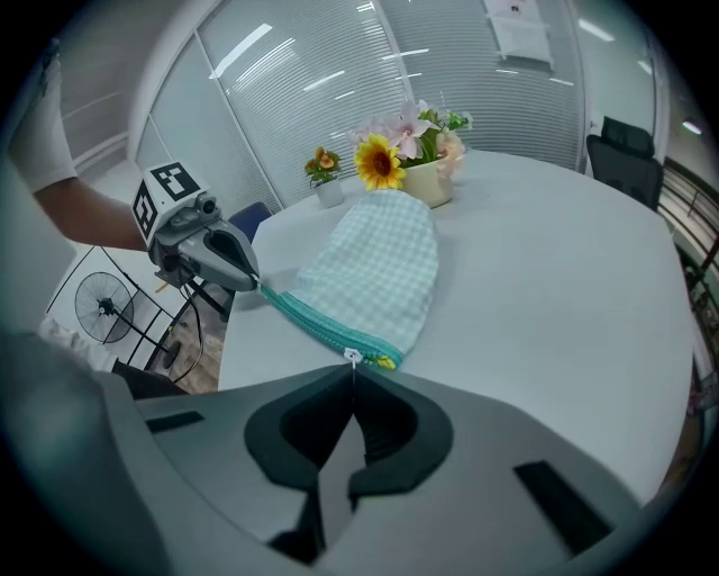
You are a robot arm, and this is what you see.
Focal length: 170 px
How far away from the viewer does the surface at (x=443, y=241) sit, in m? about 0.207 m
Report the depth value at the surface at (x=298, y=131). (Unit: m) about 0.844 m
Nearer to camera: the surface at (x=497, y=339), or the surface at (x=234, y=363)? the surface at (x=497, y=339)
